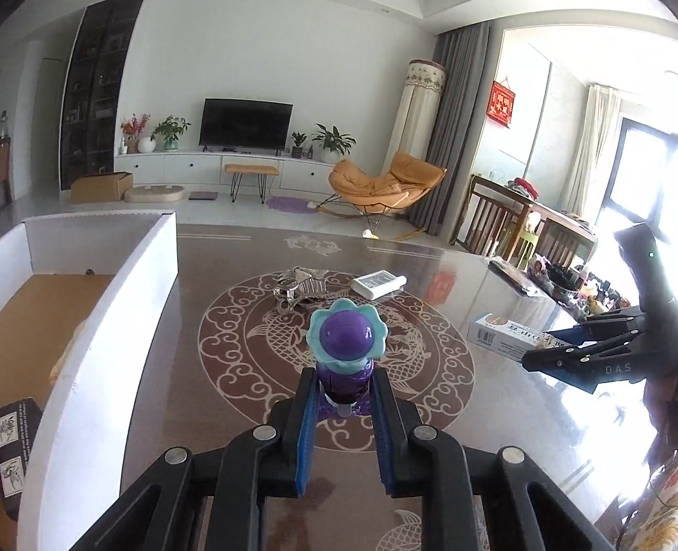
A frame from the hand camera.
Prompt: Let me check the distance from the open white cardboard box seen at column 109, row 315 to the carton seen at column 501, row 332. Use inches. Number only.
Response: 13.7

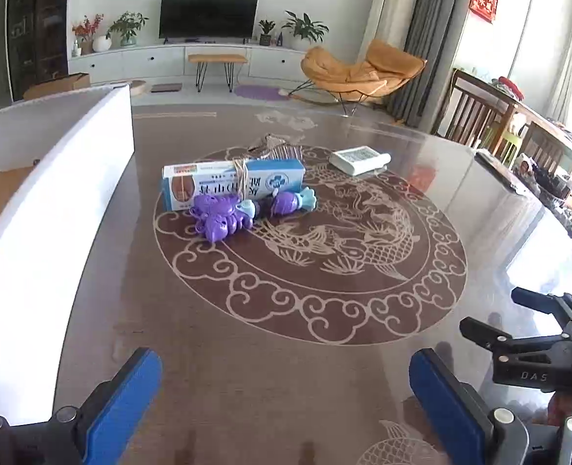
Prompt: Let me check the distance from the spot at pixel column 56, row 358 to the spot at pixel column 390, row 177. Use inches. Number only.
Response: 18.1

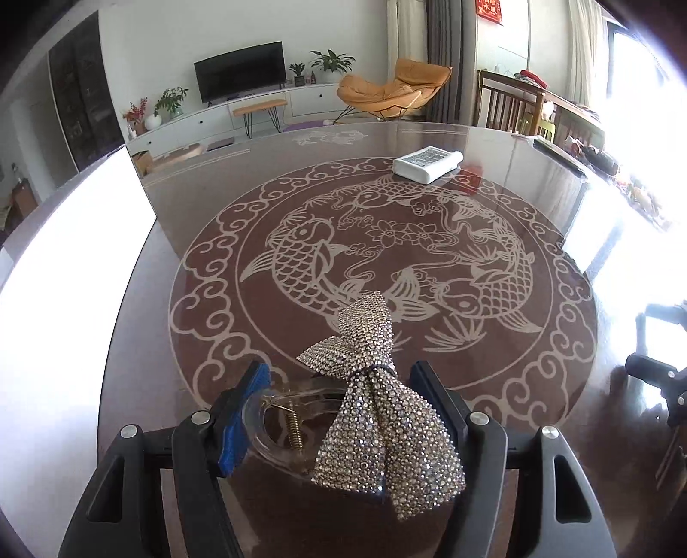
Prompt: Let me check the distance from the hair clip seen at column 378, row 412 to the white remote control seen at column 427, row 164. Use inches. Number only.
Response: 10.5

